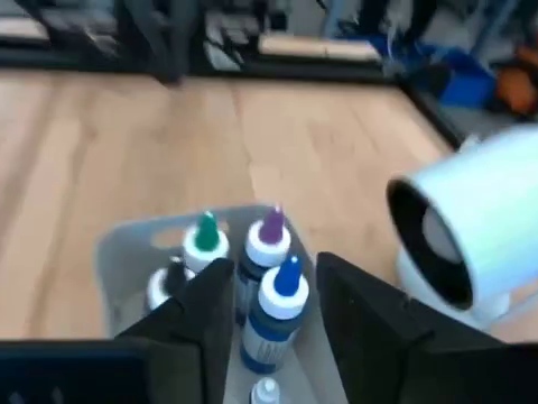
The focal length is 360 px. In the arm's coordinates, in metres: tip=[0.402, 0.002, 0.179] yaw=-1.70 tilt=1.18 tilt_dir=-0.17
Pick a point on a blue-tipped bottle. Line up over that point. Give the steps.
Blue-tipped bottle: pixel (276, 301)
Where the gripper would land: below the picture
Error right in the picture ≈ 0.017 m
Error up in the picture ≈ 0.043 m
Picture right, in the arm's axes = (cos(yaw), sin(yaw)) = (cos(-1.70), sin(-1.70)) = (-0.129, -0.992)
Picture up, in the arm's axes = (-sin(yaw), cos(yaw)) = (0.992, -0.129)
Move = error right × picture right + error up × picture up = 0.017 × (-0.129, -0.992) + 0.043 × (0.992, -0.129) = (0.040, -0.022) m
New position = tip + move = (0.402, 0.002) + (0.040, -0.022) = (0.442, -0.020) m
Distance to move = √(0.040² + (-0.022)²) = 0.046 m
Lined up before moving (within 0.02 m)? 0.046 ≥ 0.02, so no
